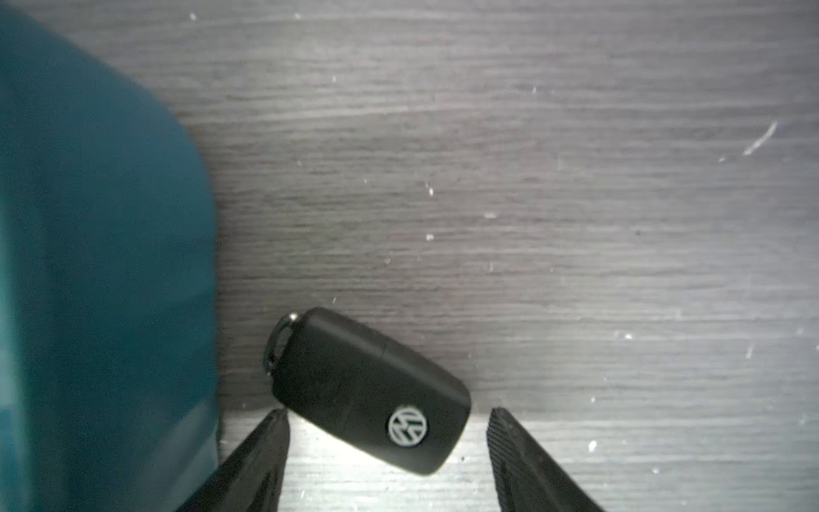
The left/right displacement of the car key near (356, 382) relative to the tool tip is 1.4 centimetres to the left.
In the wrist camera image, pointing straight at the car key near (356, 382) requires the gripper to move up.
